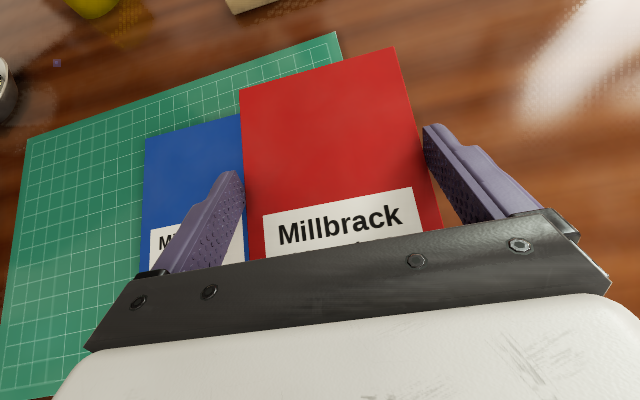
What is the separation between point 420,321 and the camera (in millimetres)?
47

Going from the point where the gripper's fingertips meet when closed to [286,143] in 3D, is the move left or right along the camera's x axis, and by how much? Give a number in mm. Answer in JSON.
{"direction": "left", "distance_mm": 25}

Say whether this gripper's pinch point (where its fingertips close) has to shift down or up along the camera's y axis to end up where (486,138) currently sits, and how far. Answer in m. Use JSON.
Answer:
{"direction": "up", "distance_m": 0.025}

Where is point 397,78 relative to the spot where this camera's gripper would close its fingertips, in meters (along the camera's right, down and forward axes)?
(0.042, -0.052, 0.006)

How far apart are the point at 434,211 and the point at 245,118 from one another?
128 mm

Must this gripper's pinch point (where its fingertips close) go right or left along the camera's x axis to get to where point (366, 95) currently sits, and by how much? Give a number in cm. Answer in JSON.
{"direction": "right", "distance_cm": 2.4}

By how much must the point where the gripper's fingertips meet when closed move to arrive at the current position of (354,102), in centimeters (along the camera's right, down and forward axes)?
(1.7, -3.8, 0.8)

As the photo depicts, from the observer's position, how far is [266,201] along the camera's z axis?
0.15 meters

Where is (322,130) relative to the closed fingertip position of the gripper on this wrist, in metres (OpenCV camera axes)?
(-0.003, -0.021, 0.008)

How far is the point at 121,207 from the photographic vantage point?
247 mm

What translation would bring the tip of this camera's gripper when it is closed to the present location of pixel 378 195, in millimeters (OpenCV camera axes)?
(27, 18, -10)

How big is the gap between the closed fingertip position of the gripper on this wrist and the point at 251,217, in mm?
54

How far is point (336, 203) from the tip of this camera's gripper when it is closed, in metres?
0.02

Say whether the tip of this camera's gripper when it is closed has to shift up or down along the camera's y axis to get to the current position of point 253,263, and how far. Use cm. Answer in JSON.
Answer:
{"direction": "down", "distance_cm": 3.7}

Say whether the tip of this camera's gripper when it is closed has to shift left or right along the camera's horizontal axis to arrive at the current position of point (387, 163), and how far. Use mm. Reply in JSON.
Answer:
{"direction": "right", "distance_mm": 33}

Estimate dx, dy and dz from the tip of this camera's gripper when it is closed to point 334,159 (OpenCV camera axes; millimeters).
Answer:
(4, -3, 1)

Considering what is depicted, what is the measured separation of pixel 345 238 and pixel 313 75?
0.348ft

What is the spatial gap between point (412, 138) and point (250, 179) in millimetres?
97

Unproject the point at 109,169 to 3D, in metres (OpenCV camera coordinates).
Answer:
(-0.208, -0.030, 0.262)

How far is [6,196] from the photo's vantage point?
28.7 cm
